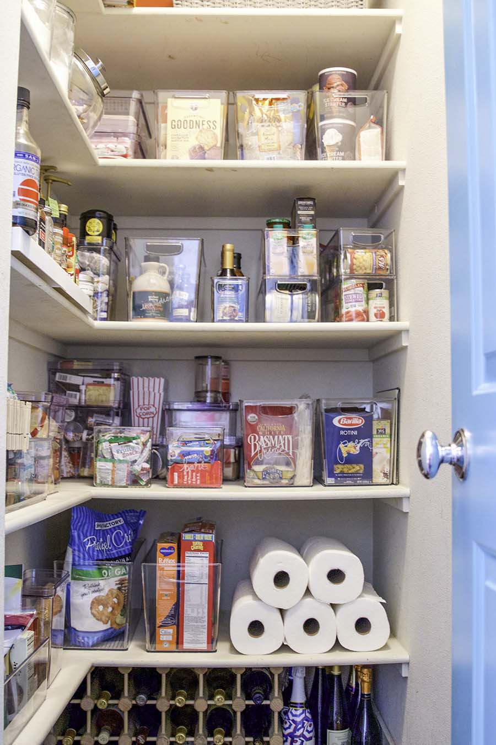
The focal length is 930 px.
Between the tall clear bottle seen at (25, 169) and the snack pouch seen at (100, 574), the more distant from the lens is the snack pouch.
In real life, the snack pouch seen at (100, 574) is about 0.3 metres long.
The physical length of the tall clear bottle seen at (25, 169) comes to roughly 0.3 metres.
